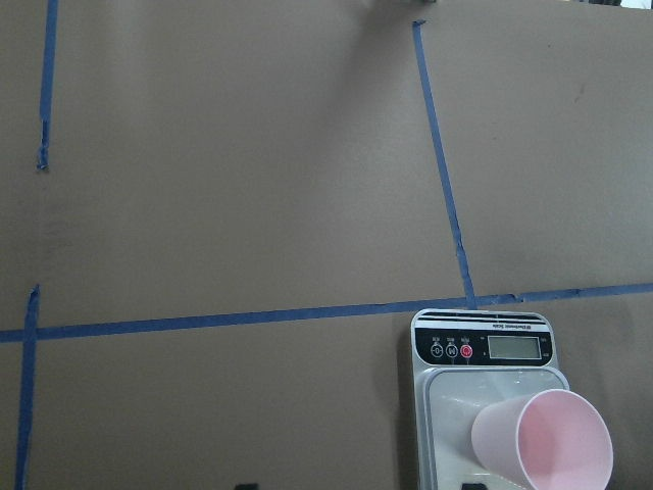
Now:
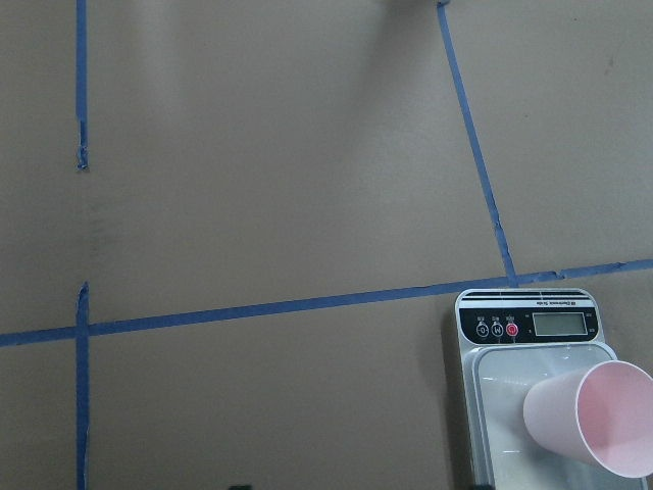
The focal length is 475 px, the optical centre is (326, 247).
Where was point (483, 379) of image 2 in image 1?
[433, 399]
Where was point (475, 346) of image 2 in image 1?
[429, 366]
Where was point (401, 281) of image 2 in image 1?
[360, 297]
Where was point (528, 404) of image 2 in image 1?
[476, 427]
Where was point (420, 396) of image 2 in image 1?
[372, 414]
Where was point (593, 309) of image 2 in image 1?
[548, 334]
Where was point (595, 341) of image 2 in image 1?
[548, 366]
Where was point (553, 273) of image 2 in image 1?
[512, 296]
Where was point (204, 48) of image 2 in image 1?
[176, 53]
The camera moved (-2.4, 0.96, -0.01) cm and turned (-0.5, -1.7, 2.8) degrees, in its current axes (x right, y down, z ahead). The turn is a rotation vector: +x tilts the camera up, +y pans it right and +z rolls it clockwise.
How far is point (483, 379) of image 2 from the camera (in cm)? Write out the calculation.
Same point in image 1: (433, 399)
Lens distortion: small
With the camera's turn undone = (433, 399) rotated by (0.5, 1.7, -2.8) degrees = (455, 390)
Disparity in x = 455 − 483 = -28 px
Pixels from centre = 455 − 326 = 129 px
Depth = (focal length × move right − pixels from centre × move ahead) / disparity = (475 × (-2.4) − 129 × (-0.01)) / (-28) = (-1140 − (-1.29)) / (-28) = -1138.71 / (-28) = 40.7 cm
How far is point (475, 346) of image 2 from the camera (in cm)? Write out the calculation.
Same point in image 1: (429, 366)
Lens distortion: small
With the camera's turn undone = (429, 366) rotated by (0.5, 1.7, -2.8) degrees = (449, 357)
Disparity in x = 449 − 475 = -26 px
Pixels from centre = 449 − 326 = 123 px
Depth = (focal length × move right − pixels from centre × move ahead) / disparity = (475 × (-2.4) − 123 × (-0.01)) / (-26) = (-1140 − (-1.23)) / (-26) = -1138.77 / (-26) = 43.8 cm
